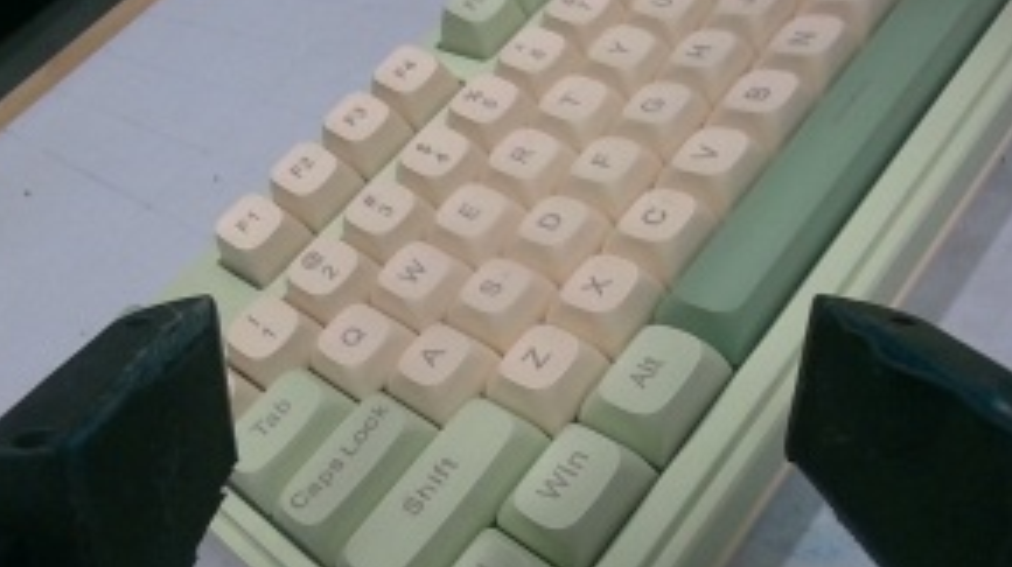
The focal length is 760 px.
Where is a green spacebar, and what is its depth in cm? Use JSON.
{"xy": [737, 281], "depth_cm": 13.5}
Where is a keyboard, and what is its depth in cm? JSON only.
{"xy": [656, 155], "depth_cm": 16.1}
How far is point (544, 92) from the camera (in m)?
0.181
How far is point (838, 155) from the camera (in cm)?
14.2
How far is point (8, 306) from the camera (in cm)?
26.9
